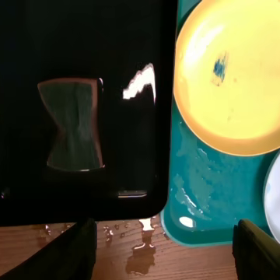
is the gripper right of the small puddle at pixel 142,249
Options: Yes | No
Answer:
Yes
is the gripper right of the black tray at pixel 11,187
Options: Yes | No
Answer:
Yes
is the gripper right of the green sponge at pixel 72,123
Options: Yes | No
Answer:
Yes
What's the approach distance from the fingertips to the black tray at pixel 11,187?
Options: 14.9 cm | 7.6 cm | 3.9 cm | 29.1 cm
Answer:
14.9 cm
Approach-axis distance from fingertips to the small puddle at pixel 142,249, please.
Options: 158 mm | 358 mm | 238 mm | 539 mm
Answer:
158 mm
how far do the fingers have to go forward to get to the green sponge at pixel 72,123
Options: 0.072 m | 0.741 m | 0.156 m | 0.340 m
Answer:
0.156 m
